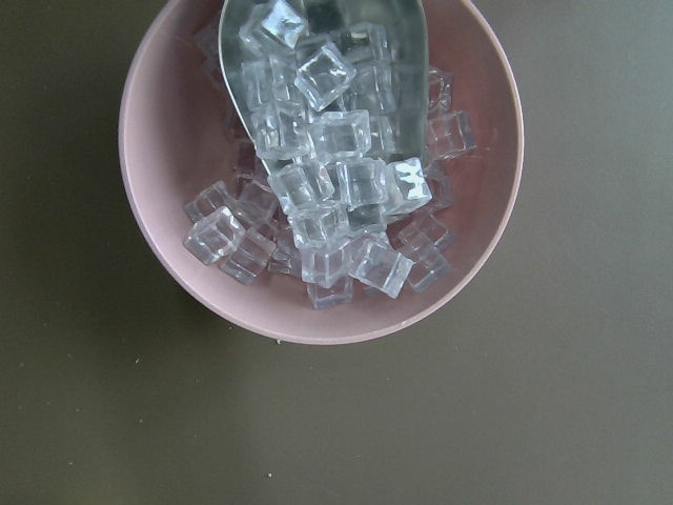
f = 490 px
(1) what is distance of the spot at (561,125) to the camera
Report lengths in cm. Leave out the unit.
Solution: 34.3
(2) Tell me which of the spot at (196,278) and the spot at (90,183) is more distant from the lens.
Solution: spot at (90,183)
(3) What distance is the spot at (365,489) from the camera at, in cm? Leave out the unit.
Solution: 36.0
(4) closest to cam between the spot at (335,229) and the spot at (63,317)?
Solution: spot at (335,229)
(5) How much distance separates the camera from the spot at (597,96), in cm? Leave out the unit.
Solution: 34.3
